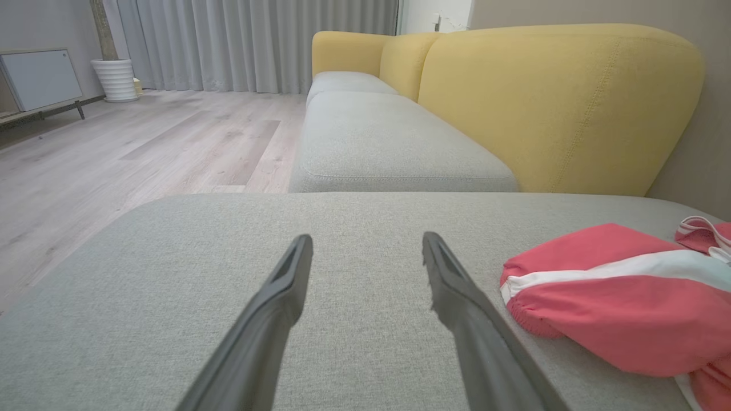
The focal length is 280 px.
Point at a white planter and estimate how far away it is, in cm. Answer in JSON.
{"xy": [112, 70], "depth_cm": 245.3}
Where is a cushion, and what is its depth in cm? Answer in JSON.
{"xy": [379, 146], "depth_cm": 70.1}
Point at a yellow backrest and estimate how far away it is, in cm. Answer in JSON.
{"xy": [572, 96], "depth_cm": 58.7}
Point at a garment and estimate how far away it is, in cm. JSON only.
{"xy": [613, 289], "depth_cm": 19.9}
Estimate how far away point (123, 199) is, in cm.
109.6
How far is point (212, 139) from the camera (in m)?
1.786
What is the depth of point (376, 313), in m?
0.244
